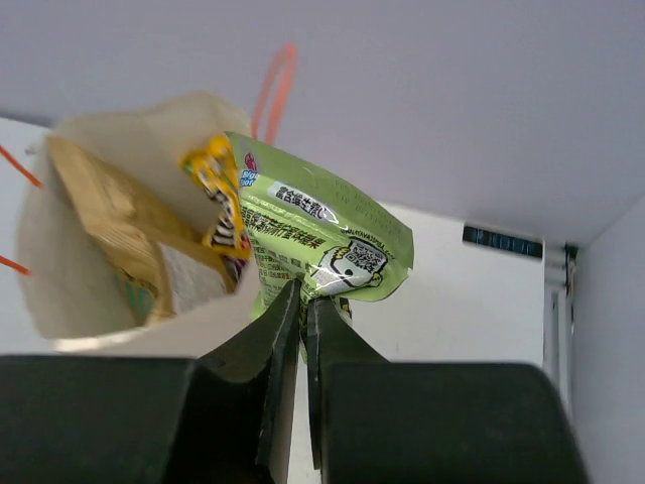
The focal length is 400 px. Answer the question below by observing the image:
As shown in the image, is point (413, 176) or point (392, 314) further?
point (413, 176)

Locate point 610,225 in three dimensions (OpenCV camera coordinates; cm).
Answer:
(37.4, -3.0, 50.7)

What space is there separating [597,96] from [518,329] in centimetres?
27.6

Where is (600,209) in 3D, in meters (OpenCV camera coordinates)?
(0.351, -0.049, 0.494)

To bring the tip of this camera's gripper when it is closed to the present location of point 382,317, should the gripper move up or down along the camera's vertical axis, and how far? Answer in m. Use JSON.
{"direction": "down", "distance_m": 0.072}

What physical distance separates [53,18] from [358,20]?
0.392 m

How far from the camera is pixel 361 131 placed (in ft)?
1.659

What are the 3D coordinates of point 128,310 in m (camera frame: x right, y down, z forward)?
(-0.180, 0.057, 0.363)

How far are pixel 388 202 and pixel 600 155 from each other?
10.67 inches

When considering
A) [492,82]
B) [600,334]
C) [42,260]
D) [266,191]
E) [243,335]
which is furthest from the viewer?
[600,334]

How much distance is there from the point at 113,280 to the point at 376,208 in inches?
11.90

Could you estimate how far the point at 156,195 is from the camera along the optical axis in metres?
0.383

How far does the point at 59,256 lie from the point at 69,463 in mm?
318

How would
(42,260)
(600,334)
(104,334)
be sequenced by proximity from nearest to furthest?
(42,260) → (104,334) → (600,334)

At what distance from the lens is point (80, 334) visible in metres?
0.276

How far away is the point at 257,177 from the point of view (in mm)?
131

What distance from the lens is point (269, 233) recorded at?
0.445 feet

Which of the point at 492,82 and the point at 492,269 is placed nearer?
the point at 492,82

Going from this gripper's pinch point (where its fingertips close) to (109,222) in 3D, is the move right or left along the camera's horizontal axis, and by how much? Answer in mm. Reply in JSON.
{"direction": "left", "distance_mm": 156}

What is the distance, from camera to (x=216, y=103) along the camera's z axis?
336 mm

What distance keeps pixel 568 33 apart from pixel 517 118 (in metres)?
0.095

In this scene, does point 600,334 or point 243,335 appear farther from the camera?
point 600,334

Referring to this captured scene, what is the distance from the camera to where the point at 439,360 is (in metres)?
0.476

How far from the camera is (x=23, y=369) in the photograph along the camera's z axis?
33 millimetres

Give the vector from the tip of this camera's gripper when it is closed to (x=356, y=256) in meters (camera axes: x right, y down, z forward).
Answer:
(0.017, -0.014, -0.019)

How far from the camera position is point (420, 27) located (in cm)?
37.4

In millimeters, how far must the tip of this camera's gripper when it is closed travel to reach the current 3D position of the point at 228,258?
270
